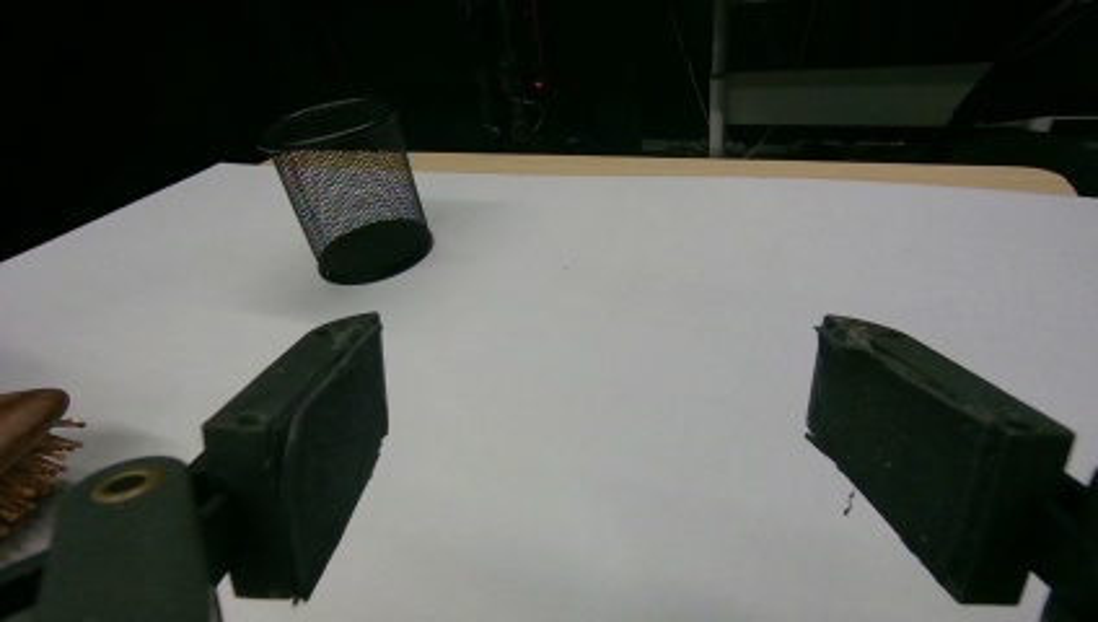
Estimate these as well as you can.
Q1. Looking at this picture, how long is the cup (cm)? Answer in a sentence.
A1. The estimated length of the cup is 12.4 cm.

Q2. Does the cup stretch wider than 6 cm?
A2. yes

